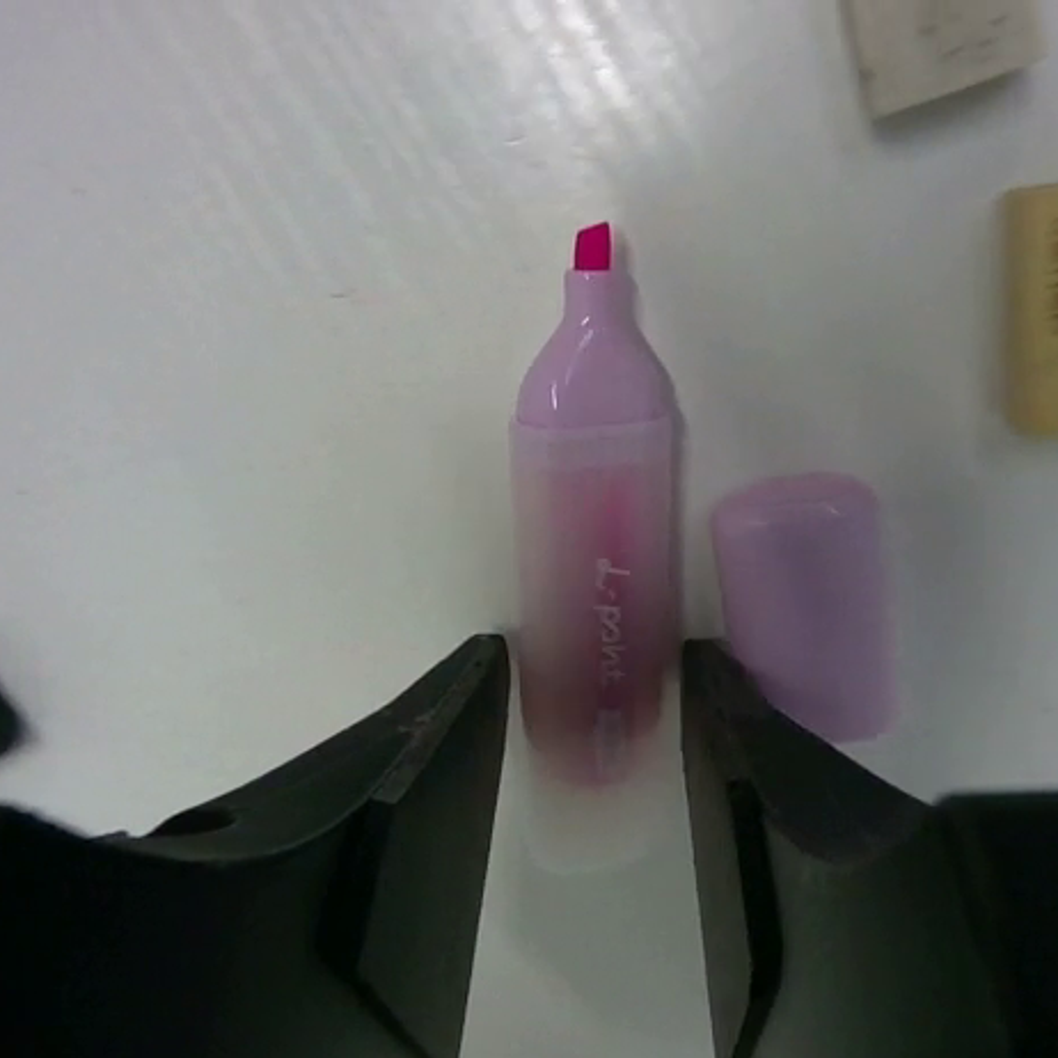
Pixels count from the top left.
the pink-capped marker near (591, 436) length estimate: 9.0 centimeters
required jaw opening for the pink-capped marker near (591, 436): 2.4 centimeters
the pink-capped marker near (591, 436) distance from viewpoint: 13.1 centimeters
